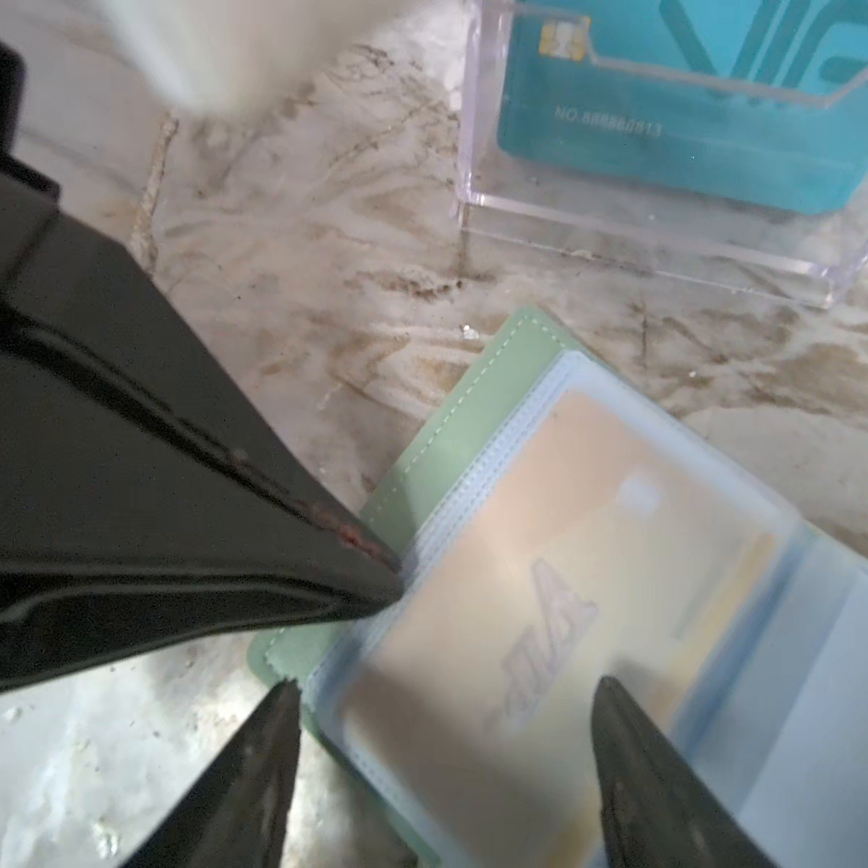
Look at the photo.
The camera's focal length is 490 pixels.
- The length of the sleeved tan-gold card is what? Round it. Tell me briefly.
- Roughly 10 cm at its longest.
